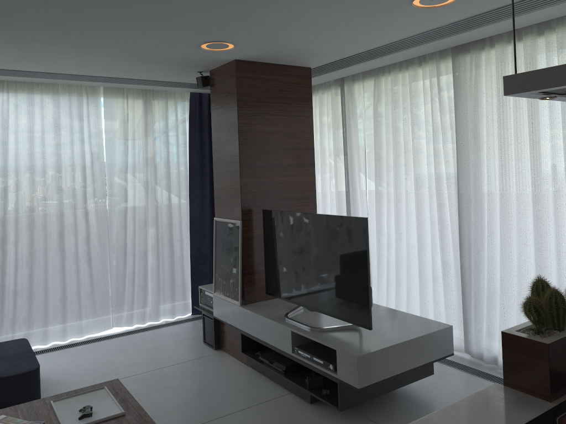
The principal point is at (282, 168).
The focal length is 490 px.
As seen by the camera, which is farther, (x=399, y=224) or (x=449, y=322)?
(x=399, y=224)

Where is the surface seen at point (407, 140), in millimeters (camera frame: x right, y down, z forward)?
(1152, -259, 4512)

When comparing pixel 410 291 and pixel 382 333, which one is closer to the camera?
pixel 382 333

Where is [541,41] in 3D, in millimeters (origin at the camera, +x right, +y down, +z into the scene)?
(1835, -904, 3460)

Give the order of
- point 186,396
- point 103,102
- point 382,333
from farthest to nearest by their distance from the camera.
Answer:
point 103,102
point 186,396
point 382,333

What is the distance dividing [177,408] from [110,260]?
7.07ft

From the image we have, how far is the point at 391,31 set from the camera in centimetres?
343

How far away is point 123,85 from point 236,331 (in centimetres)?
272

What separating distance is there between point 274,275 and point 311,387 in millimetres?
935

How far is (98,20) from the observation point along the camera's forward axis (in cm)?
294

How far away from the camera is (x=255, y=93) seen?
4.17m

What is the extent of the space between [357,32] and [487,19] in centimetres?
85

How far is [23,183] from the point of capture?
15.4 feet

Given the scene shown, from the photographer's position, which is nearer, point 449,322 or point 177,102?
point 449,322

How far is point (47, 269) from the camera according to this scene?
4.74 meters

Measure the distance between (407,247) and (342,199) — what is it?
1.01 metres

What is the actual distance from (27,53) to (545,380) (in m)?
3.77

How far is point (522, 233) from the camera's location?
3583 mm

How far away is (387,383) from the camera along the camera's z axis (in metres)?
3.21

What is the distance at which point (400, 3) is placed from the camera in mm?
2850

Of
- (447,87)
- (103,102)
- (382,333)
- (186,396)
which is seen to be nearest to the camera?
(382,333)

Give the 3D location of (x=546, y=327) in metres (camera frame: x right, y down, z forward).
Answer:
(1.00, 0.60, 1.85)

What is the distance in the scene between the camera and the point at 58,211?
480cm
